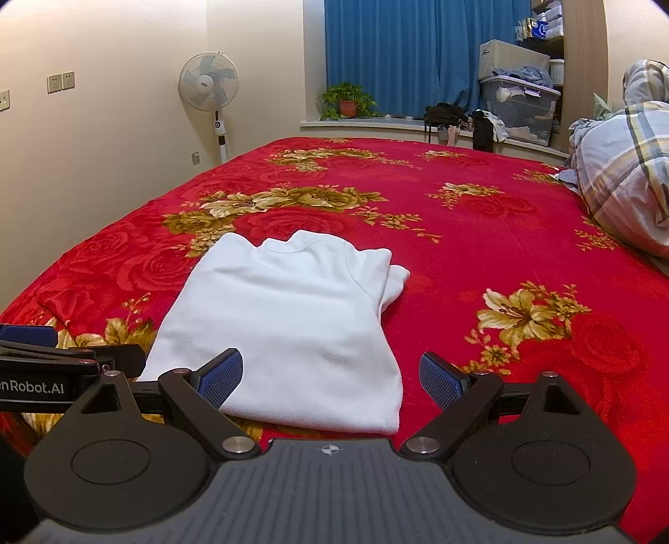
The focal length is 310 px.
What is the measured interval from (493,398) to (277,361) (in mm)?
214

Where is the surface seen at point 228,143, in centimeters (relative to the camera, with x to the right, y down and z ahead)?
(-77.1, -102.4, 210.7)

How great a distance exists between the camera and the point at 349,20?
1989 millimetres

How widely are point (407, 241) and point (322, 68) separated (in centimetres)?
237.2

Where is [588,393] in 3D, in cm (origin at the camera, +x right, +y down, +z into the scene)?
(28.4, 12.5, 23.9)

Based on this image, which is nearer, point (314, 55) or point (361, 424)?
point (361, 424)

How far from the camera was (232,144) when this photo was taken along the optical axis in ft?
6.957

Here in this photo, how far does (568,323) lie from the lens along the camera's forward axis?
0.337 metres

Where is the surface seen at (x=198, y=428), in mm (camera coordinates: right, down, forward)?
(-30, 33, 60)

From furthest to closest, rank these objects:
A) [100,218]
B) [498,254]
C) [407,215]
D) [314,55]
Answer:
[314,55] → [100,218] → [407,215] → [498,254]

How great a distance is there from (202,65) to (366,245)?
1916mm

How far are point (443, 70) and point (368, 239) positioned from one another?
241.6cm

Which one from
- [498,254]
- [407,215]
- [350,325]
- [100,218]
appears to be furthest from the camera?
[100,218]

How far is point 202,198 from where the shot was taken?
2.516ft

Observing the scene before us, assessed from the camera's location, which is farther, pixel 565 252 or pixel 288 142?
pixel 288 142

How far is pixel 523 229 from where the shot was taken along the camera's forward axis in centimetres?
60.8

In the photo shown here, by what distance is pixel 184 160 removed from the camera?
193.0 cm

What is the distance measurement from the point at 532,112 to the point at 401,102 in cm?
112.0

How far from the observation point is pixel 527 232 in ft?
1.942

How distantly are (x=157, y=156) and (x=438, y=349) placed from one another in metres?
2.009

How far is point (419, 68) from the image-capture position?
2091 millimetres

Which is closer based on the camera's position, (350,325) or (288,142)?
(350,325)

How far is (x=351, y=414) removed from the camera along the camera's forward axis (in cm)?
23.5
